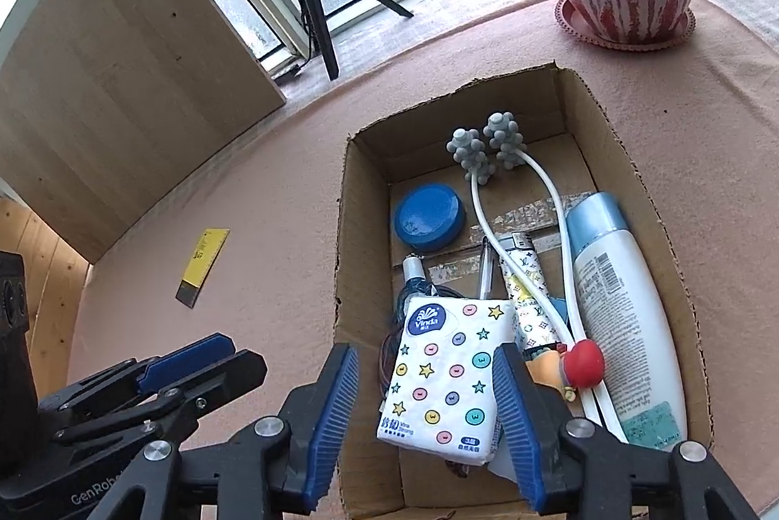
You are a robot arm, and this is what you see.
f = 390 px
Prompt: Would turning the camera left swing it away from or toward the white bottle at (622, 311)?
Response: Away from

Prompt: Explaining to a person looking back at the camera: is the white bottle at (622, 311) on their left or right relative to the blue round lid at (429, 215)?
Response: Left

